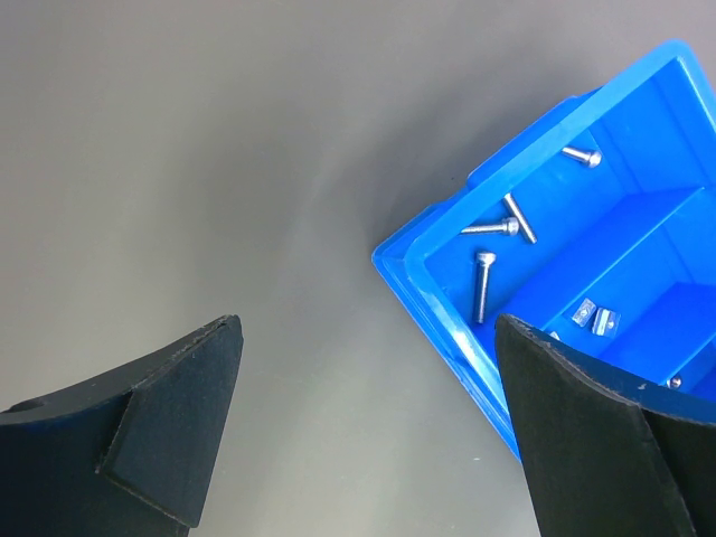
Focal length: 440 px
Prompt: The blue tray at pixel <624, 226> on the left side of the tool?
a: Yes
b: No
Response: b

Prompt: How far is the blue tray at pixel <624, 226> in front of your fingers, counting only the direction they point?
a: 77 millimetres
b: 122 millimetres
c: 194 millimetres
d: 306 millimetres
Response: b

